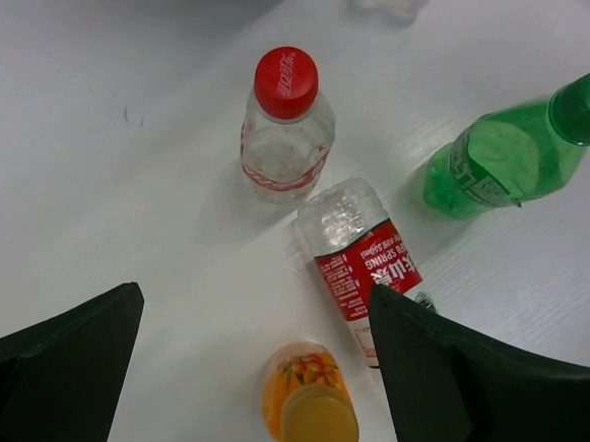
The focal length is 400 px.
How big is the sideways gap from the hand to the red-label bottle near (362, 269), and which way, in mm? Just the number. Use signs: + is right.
+70

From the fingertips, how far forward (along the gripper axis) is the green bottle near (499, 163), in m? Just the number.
0.101

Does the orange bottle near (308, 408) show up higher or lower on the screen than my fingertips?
lower

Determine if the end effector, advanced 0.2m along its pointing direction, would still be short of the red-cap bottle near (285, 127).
no

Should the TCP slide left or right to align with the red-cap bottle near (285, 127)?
right

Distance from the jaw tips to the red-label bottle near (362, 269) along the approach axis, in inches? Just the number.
3.0

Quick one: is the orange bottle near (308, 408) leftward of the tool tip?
no

